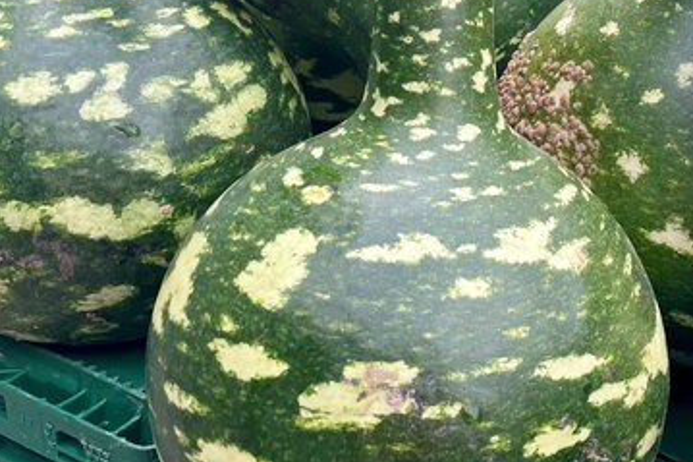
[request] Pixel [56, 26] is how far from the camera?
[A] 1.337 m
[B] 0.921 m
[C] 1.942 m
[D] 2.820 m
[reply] B
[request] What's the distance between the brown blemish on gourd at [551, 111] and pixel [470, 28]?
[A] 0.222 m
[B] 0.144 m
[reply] B
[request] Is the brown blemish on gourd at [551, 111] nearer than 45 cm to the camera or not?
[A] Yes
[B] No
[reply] B
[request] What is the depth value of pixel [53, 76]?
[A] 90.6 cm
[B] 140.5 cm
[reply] A
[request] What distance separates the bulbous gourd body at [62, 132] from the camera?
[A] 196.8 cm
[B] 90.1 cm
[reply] B
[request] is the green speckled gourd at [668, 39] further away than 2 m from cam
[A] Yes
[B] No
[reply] B
